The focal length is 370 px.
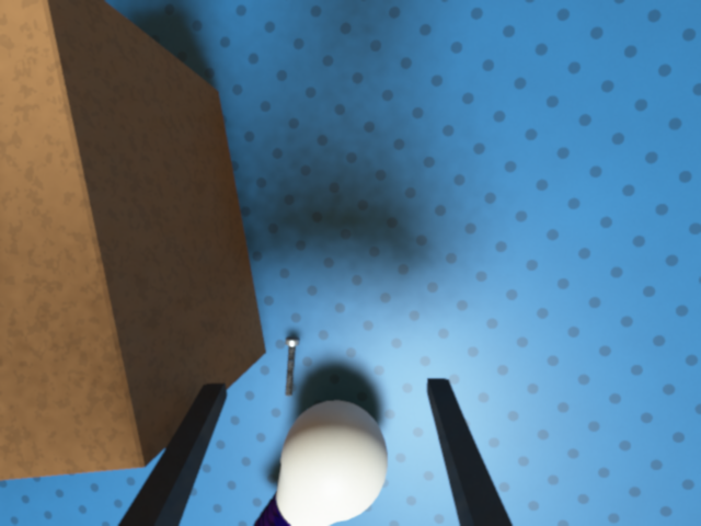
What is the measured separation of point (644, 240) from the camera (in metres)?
0.171

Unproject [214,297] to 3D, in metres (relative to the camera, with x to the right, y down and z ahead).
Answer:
(-0.056, 0.014, 0.152)

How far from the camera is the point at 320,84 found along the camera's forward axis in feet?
0.600

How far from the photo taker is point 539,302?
0.179m

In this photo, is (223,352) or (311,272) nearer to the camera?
(223,352)

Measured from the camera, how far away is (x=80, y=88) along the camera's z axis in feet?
0.326

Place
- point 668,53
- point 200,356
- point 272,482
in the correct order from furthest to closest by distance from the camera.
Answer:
point 272,482, point 668,53, point 200,356

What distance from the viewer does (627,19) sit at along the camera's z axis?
0.165 metres

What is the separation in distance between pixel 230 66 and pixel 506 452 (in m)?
0.241

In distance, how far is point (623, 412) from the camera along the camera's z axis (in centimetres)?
17.9

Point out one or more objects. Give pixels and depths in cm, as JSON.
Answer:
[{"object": "bulb", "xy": [328, 467], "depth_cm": 14.9}, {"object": "bolt", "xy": [290, 362], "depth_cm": 19.1}]

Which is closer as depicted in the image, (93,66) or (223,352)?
(93,66)

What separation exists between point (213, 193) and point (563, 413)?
0.650 ft

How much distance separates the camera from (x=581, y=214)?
17.4cm

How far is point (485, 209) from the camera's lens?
179mm

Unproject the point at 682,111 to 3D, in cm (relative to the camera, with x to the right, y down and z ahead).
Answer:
(14.9, -6.8, 16.5)

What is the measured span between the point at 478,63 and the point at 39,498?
1.133 ft

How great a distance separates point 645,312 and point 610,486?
88mm
